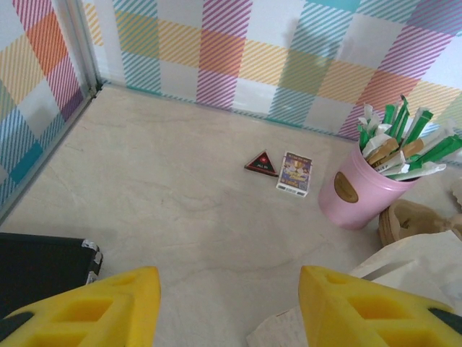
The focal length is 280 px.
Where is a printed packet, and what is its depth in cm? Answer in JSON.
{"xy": [295, 173], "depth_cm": 55.7}
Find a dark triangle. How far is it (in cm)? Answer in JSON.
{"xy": [260, 163], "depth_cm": 57.5}
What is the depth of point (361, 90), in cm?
58.8
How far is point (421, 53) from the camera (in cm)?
51.1
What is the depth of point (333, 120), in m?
0.659
